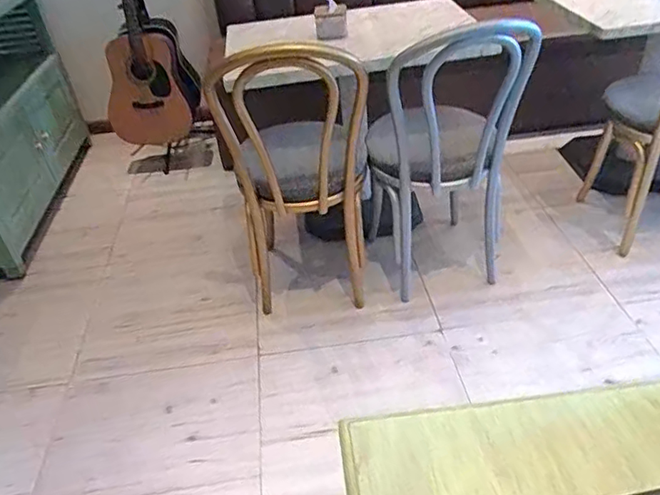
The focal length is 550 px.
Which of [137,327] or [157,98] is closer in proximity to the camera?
[137,327]

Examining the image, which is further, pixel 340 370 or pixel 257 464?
pixel 340 370

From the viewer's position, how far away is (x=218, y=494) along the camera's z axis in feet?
4.56

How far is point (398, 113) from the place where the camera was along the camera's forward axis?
5.566 ft

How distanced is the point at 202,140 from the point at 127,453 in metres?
1.66

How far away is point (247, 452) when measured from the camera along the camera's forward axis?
4.796 feet

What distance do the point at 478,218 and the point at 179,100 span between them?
1.44 m

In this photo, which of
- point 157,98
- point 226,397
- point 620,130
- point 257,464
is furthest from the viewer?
point 157,98

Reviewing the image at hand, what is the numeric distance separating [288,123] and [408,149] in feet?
1.37

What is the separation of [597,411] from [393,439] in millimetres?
216

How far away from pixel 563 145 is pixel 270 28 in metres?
1.48

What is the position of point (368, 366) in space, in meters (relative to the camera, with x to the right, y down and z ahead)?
(0.116, 0.361, 1.670)

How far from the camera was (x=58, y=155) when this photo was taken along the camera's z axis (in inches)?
90.83

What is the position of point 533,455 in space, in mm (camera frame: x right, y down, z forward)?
(202, 207, 552)

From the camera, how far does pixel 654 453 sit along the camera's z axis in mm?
540

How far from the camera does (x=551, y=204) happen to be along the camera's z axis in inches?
90.68

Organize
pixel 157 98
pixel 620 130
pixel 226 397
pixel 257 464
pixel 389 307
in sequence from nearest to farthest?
pixel 257 464, pixel 226 397, pixel 389 307, pixel 620 130, pixel 157 98

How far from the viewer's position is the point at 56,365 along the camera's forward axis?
174.7 centimetres

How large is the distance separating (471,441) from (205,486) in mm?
1046

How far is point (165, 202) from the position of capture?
7.592 ft

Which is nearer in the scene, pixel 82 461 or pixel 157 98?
pixel 82 461

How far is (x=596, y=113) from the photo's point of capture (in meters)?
2.53

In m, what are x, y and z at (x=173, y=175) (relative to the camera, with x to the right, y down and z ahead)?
(-0.759, -0.350, 2.668)
